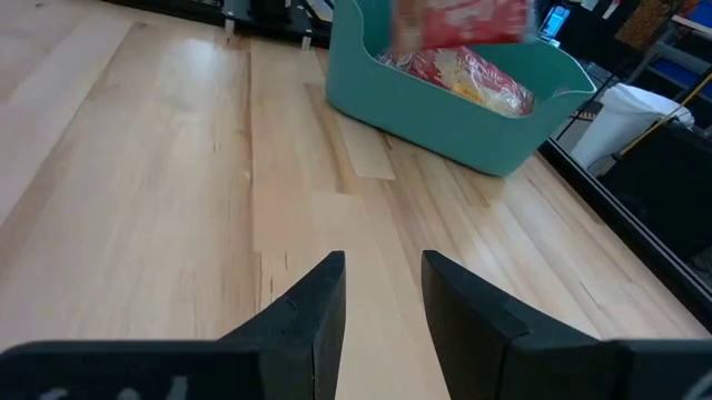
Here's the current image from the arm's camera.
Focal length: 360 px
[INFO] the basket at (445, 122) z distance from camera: 37 centimetres
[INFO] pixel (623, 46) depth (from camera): 416 centimetres
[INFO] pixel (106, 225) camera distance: 22 centimetres
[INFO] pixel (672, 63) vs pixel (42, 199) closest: pixel (42, 199)
